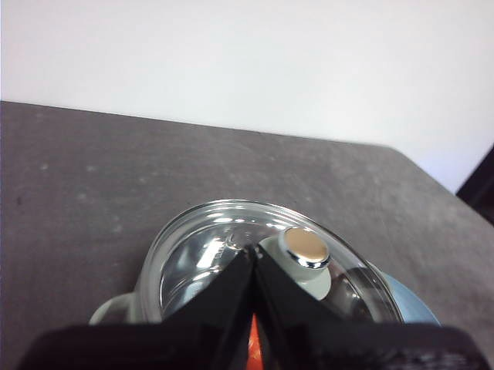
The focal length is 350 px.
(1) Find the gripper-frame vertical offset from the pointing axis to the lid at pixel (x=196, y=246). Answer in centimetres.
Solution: 11.0 centimetres down
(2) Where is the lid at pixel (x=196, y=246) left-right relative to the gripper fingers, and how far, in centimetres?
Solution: 5.7 centimetres left
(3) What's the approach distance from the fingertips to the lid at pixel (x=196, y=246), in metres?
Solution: 0.195 metres
